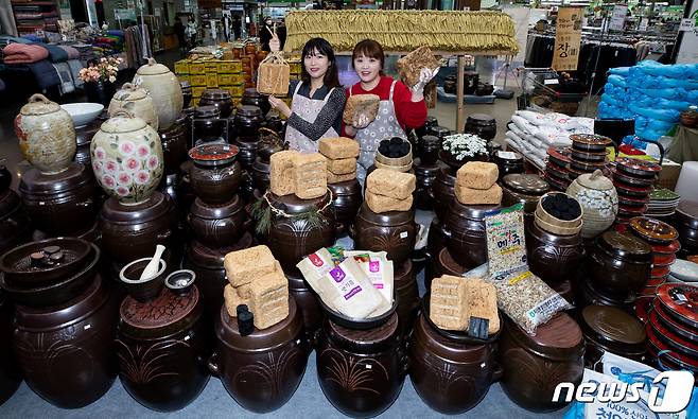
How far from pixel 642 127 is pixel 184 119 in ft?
16.4

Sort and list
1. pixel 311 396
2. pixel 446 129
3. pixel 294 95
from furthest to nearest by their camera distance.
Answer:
pixel 446 129
pixel 294 95
pixel 311 396

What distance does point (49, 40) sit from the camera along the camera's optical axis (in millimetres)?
7262

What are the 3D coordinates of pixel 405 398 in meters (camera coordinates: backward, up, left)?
(-2.07, -0.91, -0.27)

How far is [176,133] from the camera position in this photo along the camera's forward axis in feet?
9.57

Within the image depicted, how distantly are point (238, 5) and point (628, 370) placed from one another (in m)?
13.4

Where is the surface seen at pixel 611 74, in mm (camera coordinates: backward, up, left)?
(-5773, 1810, -3528)

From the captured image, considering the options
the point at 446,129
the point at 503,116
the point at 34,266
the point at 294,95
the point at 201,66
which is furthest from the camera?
the point at 503,116

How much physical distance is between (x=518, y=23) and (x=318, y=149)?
251 inches

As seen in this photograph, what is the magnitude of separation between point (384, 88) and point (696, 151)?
321 centimetres

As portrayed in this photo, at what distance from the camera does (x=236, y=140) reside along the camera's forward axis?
3354mm

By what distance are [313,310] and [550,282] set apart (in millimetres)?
1230

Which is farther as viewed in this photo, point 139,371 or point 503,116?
point 503,116

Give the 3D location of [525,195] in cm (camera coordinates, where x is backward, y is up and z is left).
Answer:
(-249, 8, -102)

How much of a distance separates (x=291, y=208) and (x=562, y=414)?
1.61 m

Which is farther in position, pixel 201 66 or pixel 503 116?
pixel 503 116

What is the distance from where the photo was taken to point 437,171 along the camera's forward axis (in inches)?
122

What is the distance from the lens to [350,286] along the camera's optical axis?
69.4 inches

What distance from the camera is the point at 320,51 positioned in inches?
106

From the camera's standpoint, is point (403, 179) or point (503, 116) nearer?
point (403, 179)

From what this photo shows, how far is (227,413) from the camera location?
1978 mm

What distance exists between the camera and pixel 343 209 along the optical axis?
8.56ft

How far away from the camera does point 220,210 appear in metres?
2.31
